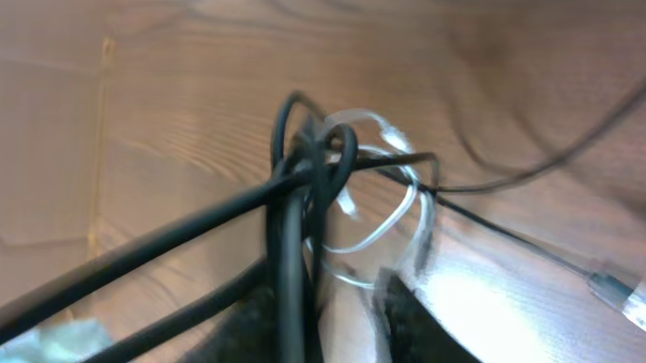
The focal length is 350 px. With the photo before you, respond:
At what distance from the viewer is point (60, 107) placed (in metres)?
0.735

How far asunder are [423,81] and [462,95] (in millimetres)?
38

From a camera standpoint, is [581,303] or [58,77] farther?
[58,77]

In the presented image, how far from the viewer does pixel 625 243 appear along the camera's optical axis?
0.232 m

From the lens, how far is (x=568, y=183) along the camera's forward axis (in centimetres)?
25.1

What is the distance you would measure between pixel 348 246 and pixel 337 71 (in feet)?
0.621

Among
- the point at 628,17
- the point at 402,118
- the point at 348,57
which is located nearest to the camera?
the point at 628,17

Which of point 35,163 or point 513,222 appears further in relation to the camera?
point 35,163

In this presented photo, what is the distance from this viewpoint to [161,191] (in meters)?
0.625

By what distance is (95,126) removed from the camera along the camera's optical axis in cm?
79.2

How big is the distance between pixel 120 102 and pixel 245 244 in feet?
1.571

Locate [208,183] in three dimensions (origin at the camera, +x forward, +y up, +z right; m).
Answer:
(0.530, -0.003, -0.175)

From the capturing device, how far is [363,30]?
0.354 metres

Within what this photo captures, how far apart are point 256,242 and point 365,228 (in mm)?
172

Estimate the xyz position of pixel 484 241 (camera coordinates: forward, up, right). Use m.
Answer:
(0.288, -0.050, 0.134)

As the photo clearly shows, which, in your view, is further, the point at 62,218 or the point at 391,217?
the point at 62,218

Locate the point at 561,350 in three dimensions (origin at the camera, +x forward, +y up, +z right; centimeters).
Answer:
(25.5, -12.5, 17.7)

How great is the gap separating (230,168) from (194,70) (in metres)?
0.183

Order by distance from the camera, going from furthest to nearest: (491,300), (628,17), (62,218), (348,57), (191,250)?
(62,218)
(191,250)
(348,57)
(491,300)
(628,17)

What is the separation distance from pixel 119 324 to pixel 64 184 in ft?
1.111

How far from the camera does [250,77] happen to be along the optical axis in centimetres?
46.5

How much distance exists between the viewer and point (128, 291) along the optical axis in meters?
0.724

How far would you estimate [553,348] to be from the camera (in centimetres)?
25.9
